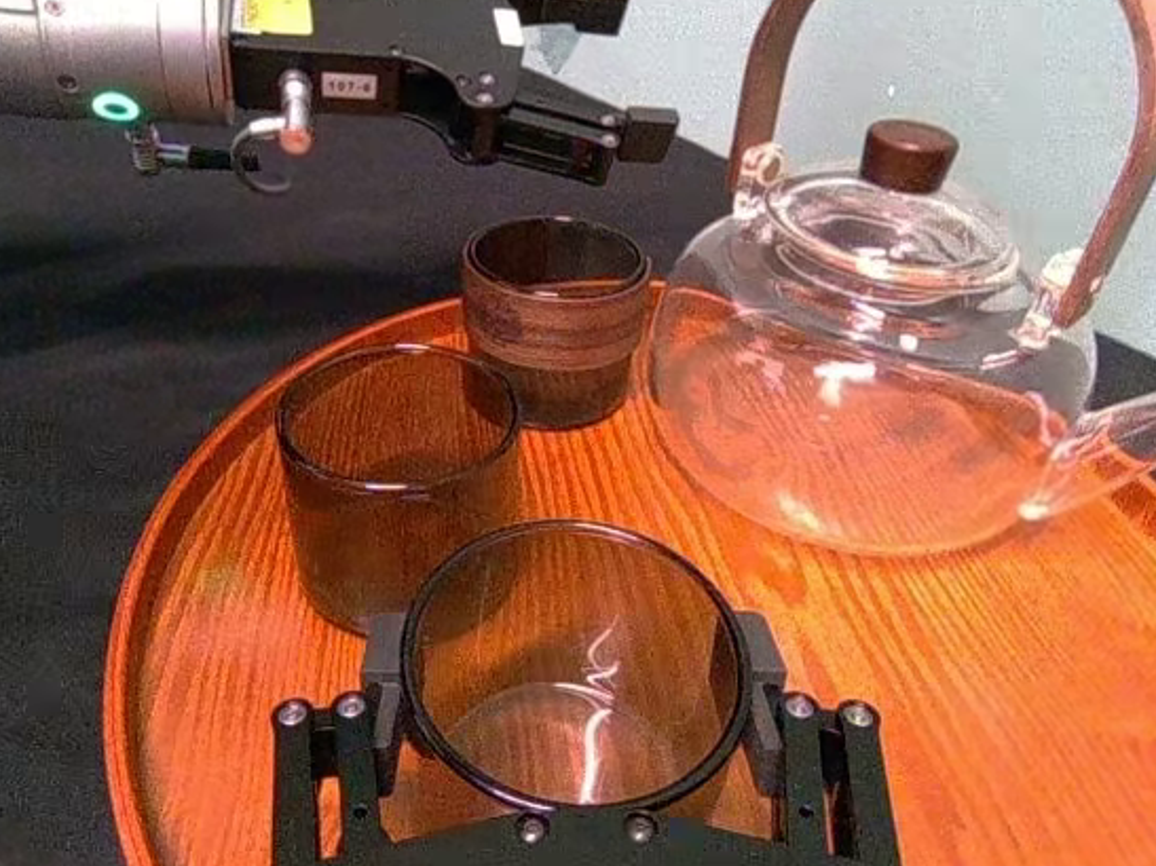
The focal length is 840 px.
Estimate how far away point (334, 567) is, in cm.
22.1
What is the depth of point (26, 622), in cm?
24.0
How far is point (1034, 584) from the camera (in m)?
0.261
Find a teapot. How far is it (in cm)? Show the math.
Position in the image: (865, 372)
Opposite edges: (694, 239), (1139, 203)
Size in pixels = sqrt((1139 - 694)^2 + (239 - 203)^2) = 446 px
Actual size: about 12.8 cm
Distance = focal length * actual size / size in pixels = 840 * 12.8 / 446 = 24.1 cm
